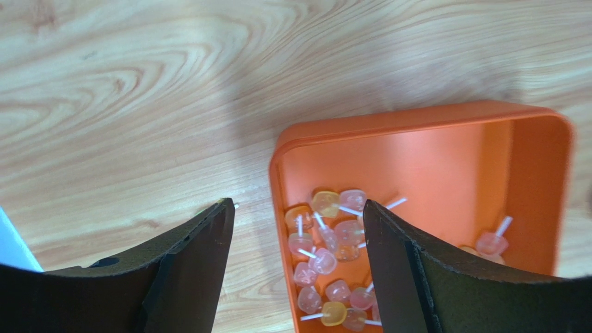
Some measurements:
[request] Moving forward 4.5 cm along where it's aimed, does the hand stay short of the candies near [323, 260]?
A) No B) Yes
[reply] A
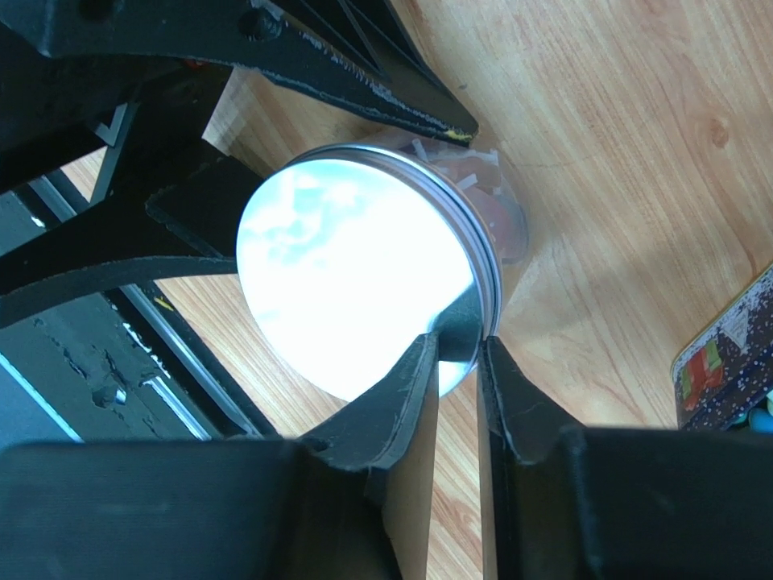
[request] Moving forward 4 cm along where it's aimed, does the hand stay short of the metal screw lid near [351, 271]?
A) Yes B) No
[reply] B
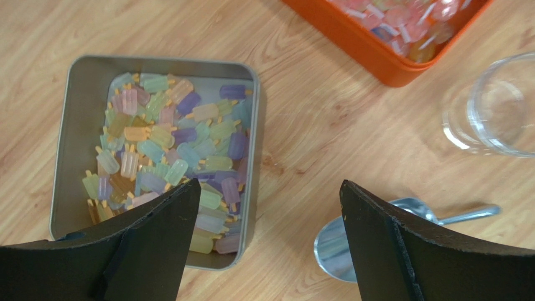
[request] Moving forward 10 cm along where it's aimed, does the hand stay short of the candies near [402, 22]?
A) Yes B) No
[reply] A
